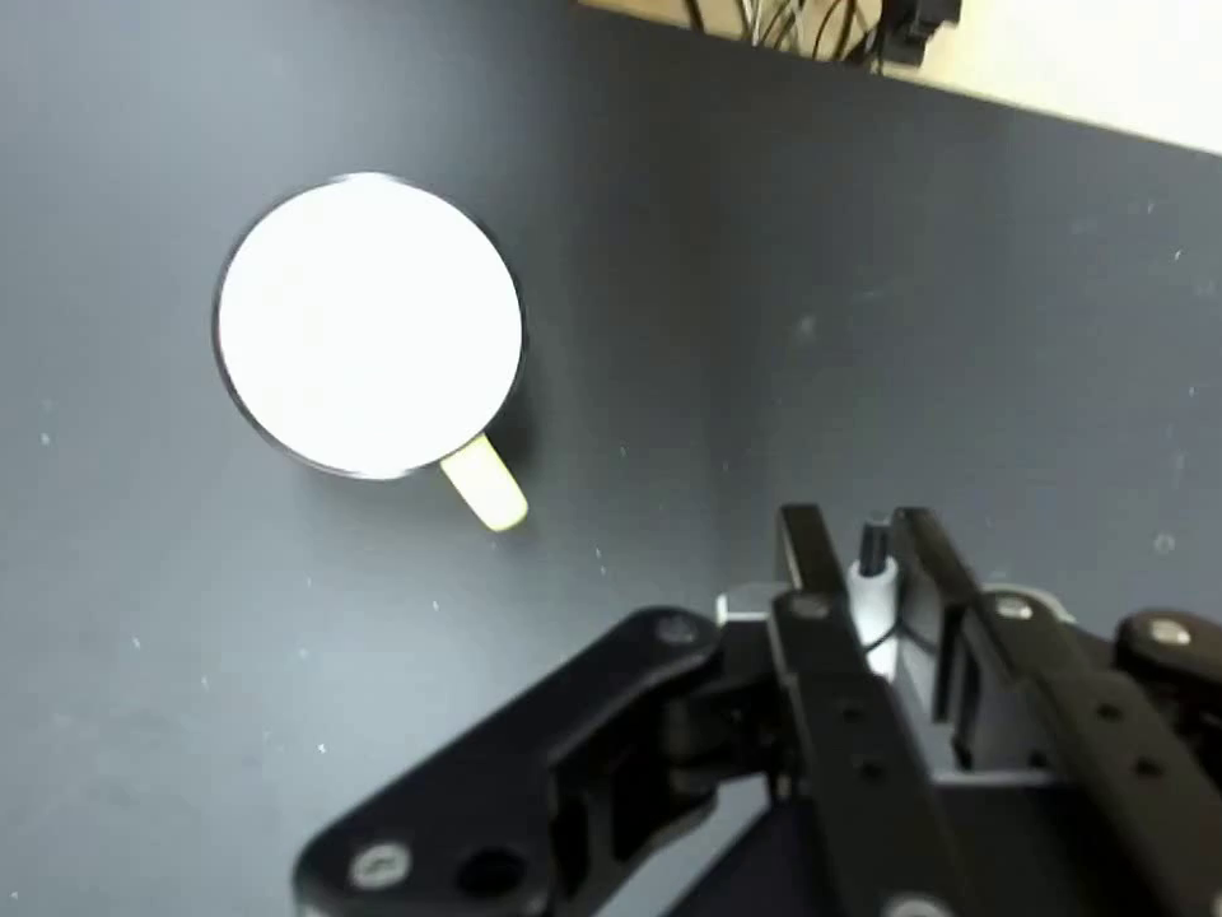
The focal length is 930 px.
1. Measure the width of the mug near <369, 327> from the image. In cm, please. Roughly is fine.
Somewhere near 10 centimeters.
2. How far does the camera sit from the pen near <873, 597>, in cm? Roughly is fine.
About 16 centimeters.
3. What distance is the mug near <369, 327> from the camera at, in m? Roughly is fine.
0.30 meters from the camera.
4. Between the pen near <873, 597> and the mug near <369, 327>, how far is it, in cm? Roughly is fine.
That's roughly 21 centimeters.
